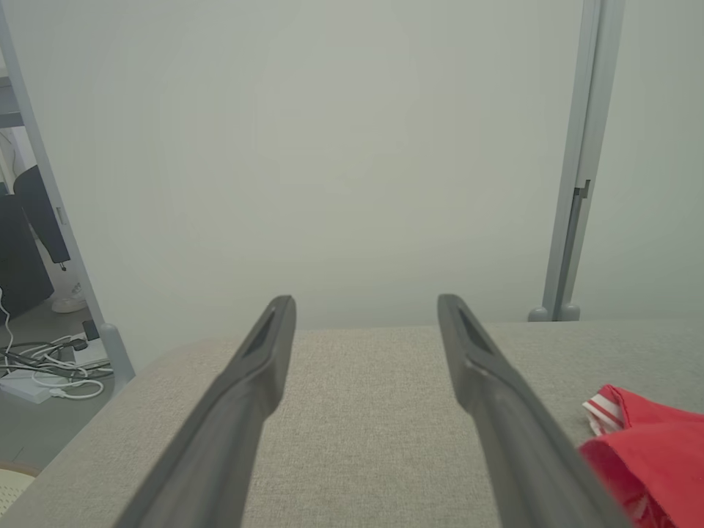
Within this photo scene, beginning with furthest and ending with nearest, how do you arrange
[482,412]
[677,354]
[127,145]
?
[127,145]
[677,354]
[482,412]

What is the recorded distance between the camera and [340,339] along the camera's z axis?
462 millimetres

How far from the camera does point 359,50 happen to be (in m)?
0.62

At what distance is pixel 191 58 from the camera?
0.65 metres

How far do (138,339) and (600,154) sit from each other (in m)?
1.08

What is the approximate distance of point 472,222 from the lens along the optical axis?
70.3 centimetres

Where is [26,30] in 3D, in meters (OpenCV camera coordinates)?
(-0.583, -0.419, 0.654)

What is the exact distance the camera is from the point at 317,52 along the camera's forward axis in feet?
2.07

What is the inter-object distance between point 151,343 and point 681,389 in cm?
97.5

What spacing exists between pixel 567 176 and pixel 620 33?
0.810 feet

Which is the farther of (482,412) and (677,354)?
(677,354)

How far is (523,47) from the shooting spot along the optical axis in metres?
0.60

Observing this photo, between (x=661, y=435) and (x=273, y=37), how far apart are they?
0.73 meters

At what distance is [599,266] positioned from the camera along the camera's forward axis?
0.72m

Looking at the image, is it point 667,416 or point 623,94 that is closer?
point 667,416

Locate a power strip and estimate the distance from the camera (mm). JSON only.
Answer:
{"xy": [26, 385], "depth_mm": 1114}

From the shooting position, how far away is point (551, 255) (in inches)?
28.12

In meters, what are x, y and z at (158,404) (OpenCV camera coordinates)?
(-0.203, 0.148, 0.380)

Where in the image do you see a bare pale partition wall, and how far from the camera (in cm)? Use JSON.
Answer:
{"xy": [345, 146], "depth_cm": 67.9}

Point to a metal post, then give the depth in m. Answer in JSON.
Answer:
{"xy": [576, 184], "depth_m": 0.670}
